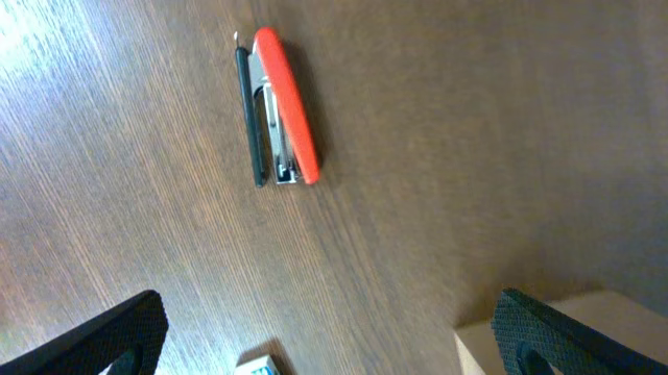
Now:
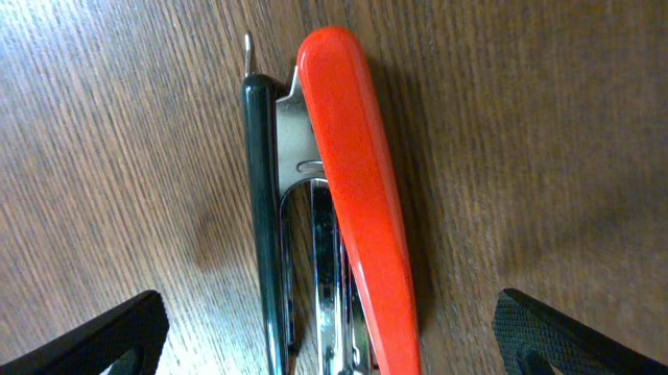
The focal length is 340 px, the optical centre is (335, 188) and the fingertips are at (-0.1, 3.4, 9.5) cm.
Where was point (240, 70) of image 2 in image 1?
[232, 48]
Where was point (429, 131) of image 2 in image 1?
[312, 69]
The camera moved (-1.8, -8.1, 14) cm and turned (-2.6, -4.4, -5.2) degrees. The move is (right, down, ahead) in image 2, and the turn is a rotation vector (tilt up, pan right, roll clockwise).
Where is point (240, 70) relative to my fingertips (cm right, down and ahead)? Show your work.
Match in image 1: (232, 48)
Lens distortion: small
Corrected for the turn = (232, 48) rotated by (2.6, 4.4, 5.2) degrees = (272, 25)
Parallax in y = 25 - 70 = -45 px
Pixels from centre = 25 - 188 = -163 px
Depth = (focal length * move down - pixels from centre * move ahead) / parallax = (340 * (-8.1) - (-163) * 14) / (-45) = (-2754 - (-2282)) / (-45) = -472 / (-45) = 10.5 cm
Right of the camera = (x - centre x) * depth / focal length = (240 - 335) * 10.5 / 340 = -2.9 cm
Down from the camera = (y - centre y) * depth / focal length = (70 - 188) * 10.5 / 340 = -3.6 cm
Offset = (right, down, depth) - fingertips = (-2.9, -3.6, 10.5) - (-0.1, 3.4, 9.5) = (-2.8, -7.0, 1.0) cm
Would the fingertips close on that exact spot? no
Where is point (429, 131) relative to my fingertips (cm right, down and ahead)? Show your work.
Match in image 1: (312, 69)
Lens distortion: small
Corrected for the turn = (312, 69) rotated by (2.6, 4.4, 5.2) degrees = (350, 51)
Parallax in y = 51 - 131 = -80 px
Pixels from centre = 51 - 188 = -137 px
Depth = (focal length * move down - pixels from centre * move ahead) / parallax = (340 * (-8.1) - (-137) * 14) / (-80) = (-2754 - (-1918)) / (-80) = -836 / (-80) = 10.4 cm
Right of the camera = (x - centre x) * depth / focal length = (429 - 335) * 10.4 / 340 = 2.9 cm
Down from the camera = (y - centre y) * depth / focal length = (131 - 188) * 10.4 / 340 = -1.7 cm
Offset = (right, down, depth) - fingertips = (2.9, -1.7, 10.4) - (-0.1, 3.4, 9.5) = (3.0, -5.1, 0.9) cm
Would the fingertips close on that exact spot? no
